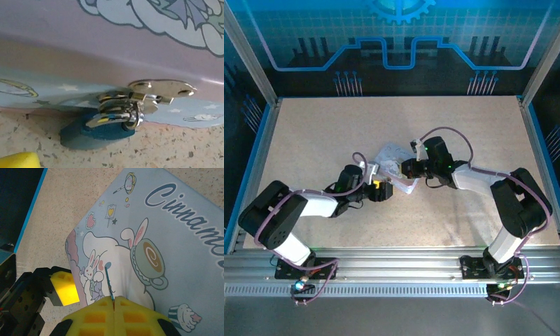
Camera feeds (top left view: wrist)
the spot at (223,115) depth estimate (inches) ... 4.9
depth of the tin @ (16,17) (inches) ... 2.2
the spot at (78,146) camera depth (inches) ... 4.8
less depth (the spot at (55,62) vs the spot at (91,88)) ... spot at (55,62)
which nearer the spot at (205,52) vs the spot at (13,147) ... spot at (205,52)
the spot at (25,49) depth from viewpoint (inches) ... 2.3
